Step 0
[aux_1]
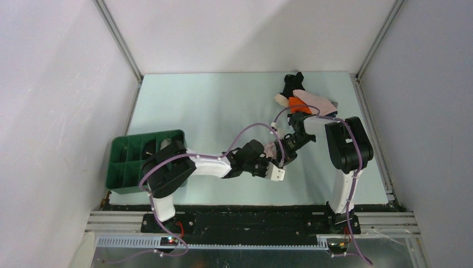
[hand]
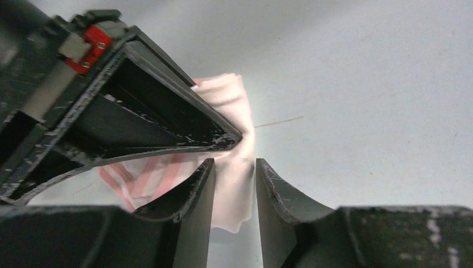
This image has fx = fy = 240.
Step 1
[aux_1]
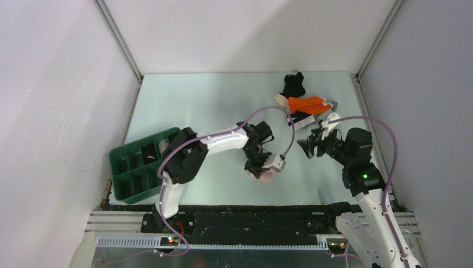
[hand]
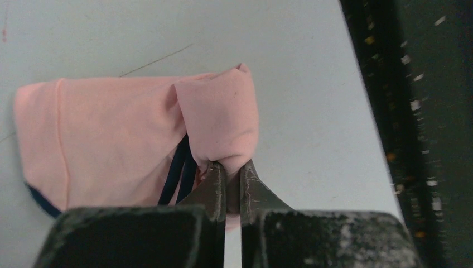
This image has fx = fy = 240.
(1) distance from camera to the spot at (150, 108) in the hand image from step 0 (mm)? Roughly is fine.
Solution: Approximately 120 mm.
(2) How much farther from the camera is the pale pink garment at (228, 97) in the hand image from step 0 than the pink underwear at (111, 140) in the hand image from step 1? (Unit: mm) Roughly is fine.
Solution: 28 mm.
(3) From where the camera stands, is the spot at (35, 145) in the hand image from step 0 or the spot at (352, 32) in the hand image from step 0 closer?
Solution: The spot at (35, 145) in the hand image from step 0.
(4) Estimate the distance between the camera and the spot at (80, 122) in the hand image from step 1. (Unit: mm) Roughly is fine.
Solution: Approximately 123 mm.
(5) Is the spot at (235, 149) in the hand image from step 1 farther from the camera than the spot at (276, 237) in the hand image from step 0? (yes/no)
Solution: Yes.
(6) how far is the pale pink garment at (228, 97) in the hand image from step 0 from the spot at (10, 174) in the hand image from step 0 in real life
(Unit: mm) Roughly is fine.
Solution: Approximately 113 mm.
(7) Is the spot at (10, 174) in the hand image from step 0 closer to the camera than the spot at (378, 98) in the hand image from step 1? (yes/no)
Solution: Yes.
